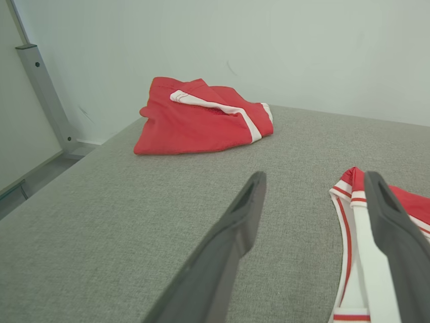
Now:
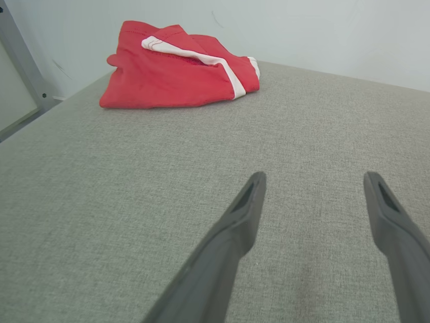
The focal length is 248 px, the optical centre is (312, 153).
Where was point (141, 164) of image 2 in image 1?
[173, 204]
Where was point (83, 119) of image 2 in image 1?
[120, 165]
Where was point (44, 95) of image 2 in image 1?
[69, 138]
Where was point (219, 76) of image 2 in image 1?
[238, 124]
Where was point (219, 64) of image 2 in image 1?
[238, 113]
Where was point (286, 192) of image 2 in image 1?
[302, 227]
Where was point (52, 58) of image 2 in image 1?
[79, 105]
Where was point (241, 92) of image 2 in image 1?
[258, 136]
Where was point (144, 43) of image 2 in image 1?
[172, 96]
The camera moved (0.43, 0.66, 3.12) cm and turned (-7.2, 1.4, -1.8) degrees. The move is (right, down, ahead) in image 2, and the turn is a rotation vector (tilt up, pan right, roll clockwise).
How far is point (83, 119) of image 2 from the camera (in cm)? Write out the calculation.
Same point in image 1: (120, 165)
Lens distortion: too large to triangulate
Depth ≈ 25.1 cm
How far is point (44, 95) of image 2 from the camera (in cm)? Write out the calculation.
Same point in image 1: (69, 138)
Lens distortion: too large to triangulate
Depth ≈ 64.8 cm
